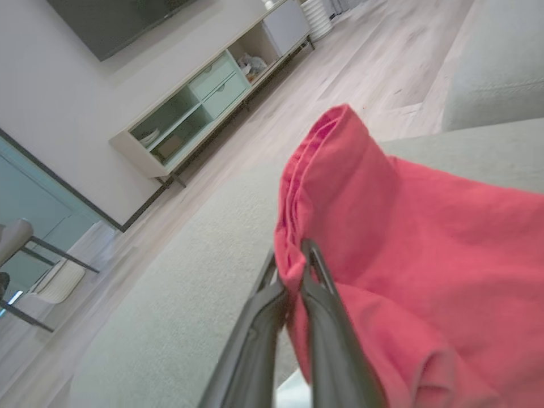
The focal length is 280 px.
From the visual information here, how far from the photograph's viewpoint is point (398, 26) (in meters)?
1.834

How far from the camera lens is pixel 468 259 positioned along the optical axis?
0.151 m

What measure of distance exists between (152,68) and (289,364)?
2.402 m

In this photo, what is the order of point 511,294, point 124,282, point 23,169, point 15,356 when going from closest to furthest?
point 511,294 < point 124,282 < point 15,356 < point 23,169

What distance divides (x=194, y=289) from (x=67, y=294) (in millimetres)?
2007

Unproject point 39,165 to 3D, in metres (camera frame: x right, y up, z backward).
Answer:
(-1.376, 0.228, -1.732)

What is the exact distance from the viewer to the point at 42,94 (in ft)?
5.711

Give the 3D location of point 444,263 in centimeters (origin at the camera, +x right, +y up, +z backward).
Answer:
(10.1, -3.5, -15.4)

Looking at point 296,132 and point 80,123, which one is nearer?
point 296,132

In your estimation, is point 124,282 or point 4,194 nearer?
point 124,282

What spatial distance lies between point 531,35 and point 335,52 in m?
2.123

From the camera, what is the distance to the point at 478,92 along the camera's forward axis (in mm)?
375

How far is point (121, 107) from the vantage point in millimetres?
2023

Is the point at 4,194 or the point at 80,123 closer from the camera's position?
the point at 80,123

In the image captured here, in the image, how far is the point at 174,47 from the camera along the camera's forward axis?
88.30 inches

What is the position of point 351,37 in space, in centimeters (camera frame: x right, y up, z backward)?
(64.7, 135.9, -232.7)

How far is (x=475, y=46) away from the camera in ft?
1.436

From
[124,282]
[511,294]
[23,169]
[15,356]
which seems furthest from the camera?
[23,169]

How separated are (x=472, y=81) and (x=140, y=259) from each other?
161.9 centimetres

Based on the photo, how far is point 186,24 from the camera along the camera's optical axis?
2299 millimetres

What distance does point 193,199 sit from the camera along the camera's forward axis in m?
1.743

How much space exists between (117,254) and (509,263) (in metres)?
2.088

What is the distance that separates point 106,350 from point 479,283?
17.29 inches
